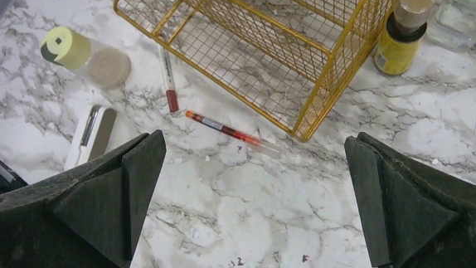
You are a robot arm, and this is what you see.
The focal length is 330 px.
### Would the yellow-green lid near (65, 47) appear on the left or right if this photo were shown mirrored?
right

### Quick one, camera's view: which side of the yellow-green lid is closer to the gripper, right or left?
right

